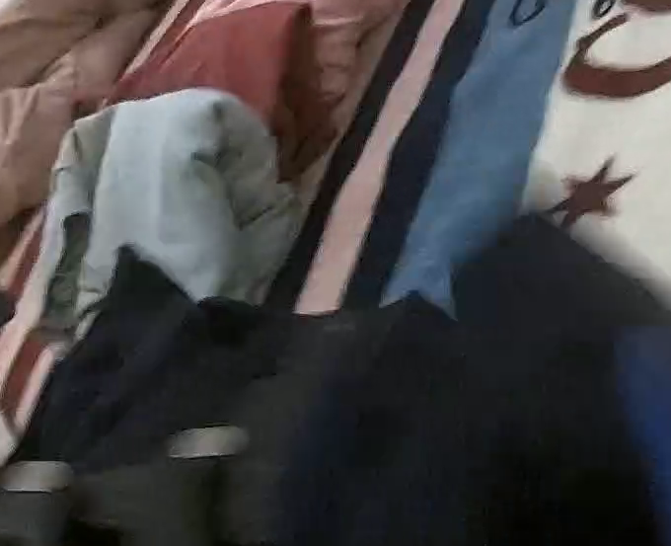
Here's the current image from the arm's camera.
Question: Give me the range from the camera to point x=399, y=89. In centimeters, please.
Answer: From the lens, point x=399, y=89 is about 38.7cm away.

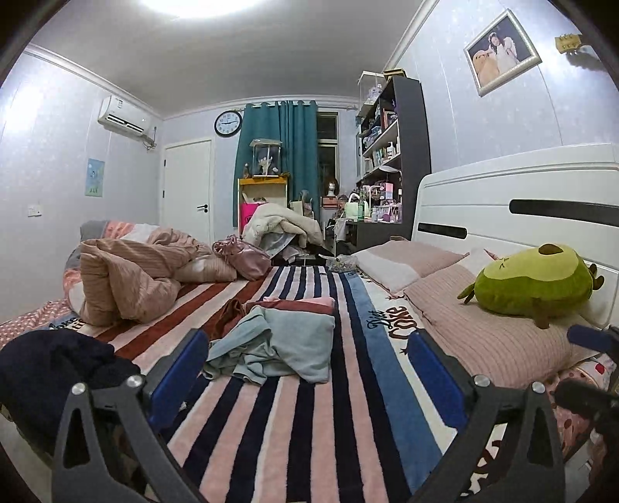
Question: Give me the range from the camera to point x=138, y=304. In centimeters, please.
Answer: From the lens, point x=138, y=304 is about 57.3cm away.

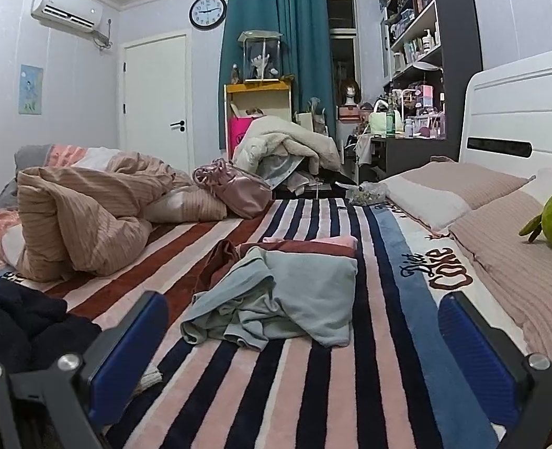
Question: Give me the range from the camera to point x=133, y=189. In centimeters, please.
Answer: From the lens, point x=133, y=189 is about 89.2cm away.

